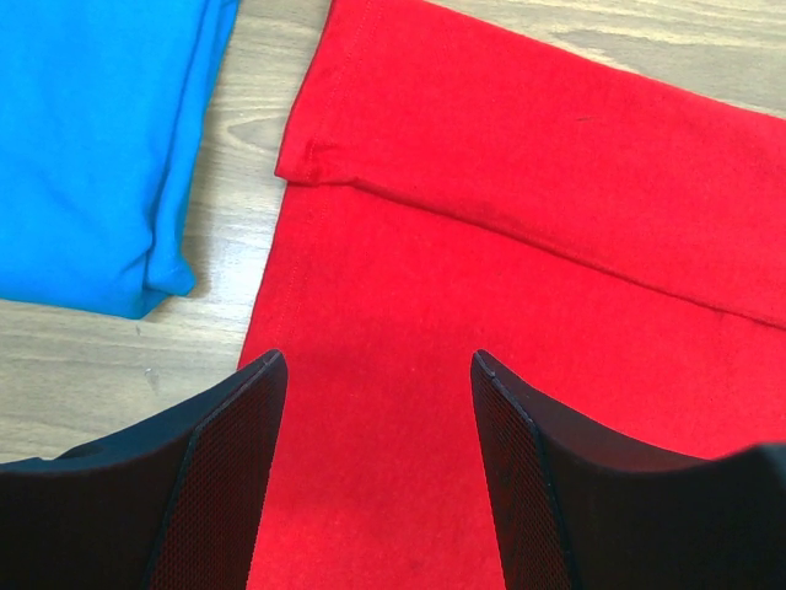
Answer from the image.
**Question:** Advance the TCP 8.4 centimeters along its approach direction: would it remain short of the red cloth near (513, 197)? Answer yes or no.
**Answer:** Yes.

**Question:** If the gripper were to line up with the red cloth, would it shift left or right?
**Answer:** right

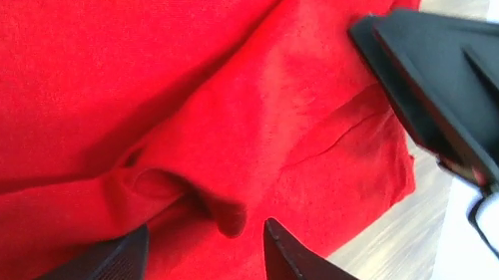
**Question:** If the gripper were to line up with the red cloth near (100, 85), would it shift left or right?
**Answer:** left

